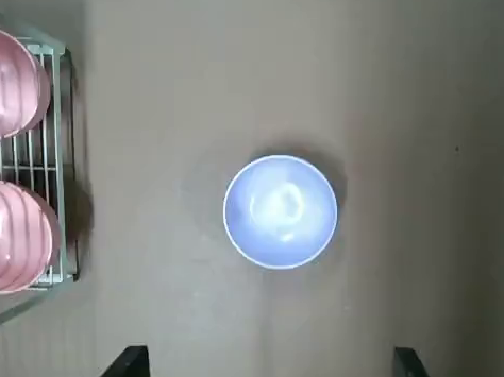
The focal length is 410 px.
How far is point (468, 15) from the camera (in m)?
0.503
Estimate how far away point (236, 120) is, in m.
0.518
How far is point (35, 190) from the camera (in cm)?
51.9
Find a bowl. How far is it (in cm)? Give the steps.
Location: (280, 209)
Endpoints: (223, 212), (337, 212)
Apparent span = 337 − 223 = 114 px
Physical span ≈ 13.8 cm
Distance from the camera = focal length × physical span ÷ apparent span = 410 × 13.8 ÷ 114 = 49.6 cm
